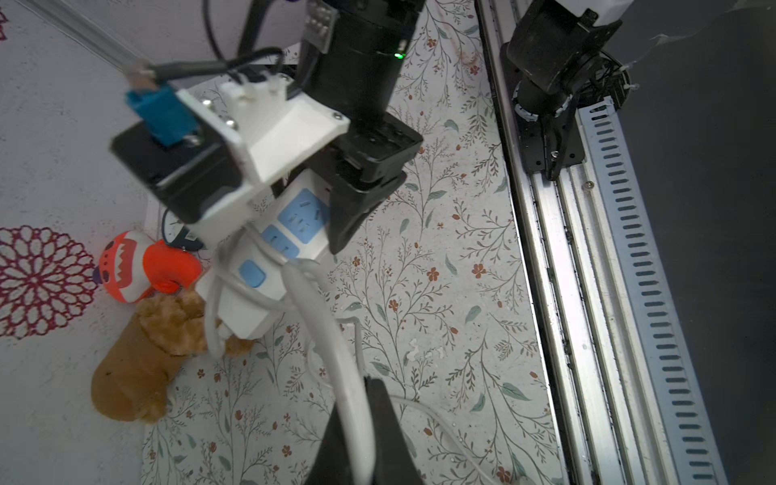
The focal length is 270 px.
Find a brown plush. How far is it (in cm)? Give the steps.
Pixel: (163, 336)
Edges: (120, 335), (177, 371)
Span in the image = √((177 − 120)² + (371 − 335)²) = 67 px
True span ≈ 10.6 cm
Distance from the camera = focal length × true span ÷ span in the image = 270 × 10.6 ÷ 67 = 42.7 cm
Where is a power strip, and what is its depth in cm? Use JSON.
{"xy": [292, 224], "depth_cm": 18.6}
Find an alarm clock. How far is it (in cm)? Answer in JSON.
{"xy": [176, 235], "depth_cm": 50.8}
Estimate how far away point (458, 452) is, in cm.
35.3
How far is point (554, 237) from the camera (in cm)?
36.6
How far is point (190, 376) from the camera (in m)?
0.517
